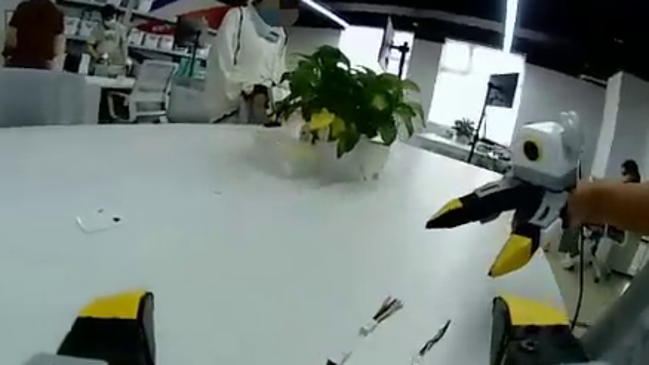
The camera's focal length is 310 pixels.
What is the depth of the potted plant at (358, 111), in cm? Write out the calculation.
True span ~ 31.5 cm
Endpoints: (295, 67), (396, 138)
Apparent span = sqrt((396 - 295)**2 + (138 - 67)**2) = 123 px
Distance = focal length * true span / apparent span = 310 * 31.5 / 123 = 79.4 cm
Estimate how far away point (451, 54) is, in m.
5.20
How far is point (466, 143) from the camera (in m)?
3.76
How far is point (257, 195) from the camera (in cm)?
56.1
